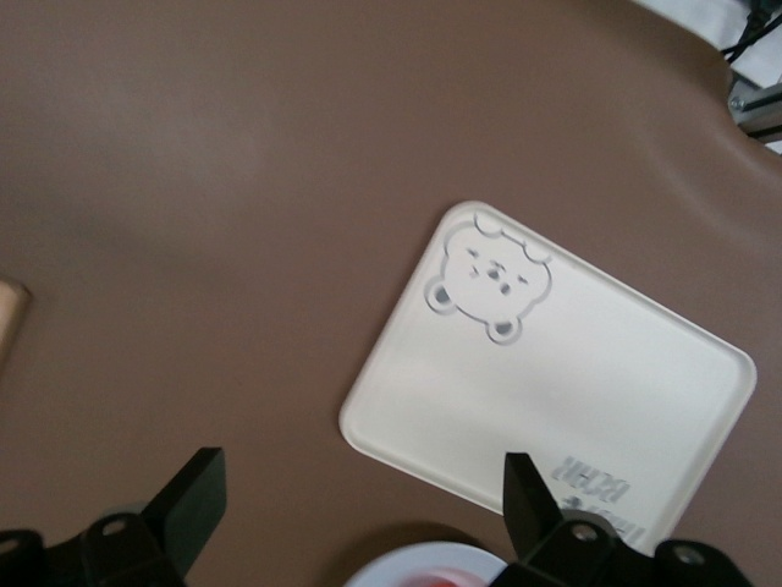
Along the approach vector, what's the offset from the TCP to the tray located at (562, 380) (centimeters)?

31.0 centimeters

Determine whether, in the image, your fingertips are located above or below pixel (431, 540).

above

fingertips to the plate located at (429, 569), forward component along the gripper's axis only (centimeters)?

28.6 centimeters

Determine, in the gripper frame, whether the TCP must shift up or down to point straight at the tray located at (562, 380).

down

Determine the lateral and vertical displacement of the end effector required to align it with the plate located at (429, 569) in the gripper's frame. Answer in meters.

0.044 meters right and 0.233 meters down

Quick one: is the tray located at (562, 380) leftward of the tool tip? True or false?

false

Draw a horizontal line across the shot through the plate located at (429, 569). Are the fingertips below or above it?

above

